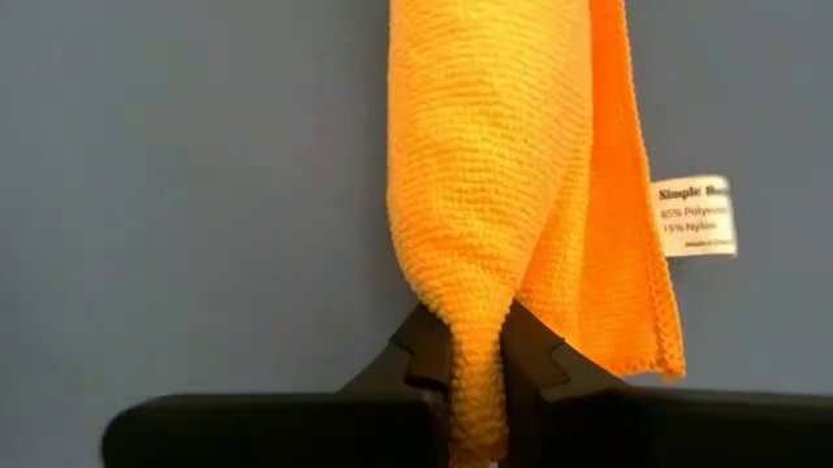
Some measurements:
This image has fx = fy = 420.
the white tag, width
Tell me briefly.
From the image, the width of the white tag is estimated at 2.2 cm.
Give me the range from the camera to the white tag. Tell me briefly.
From where the picture was taken, the white tag is about 11.9 cm away.
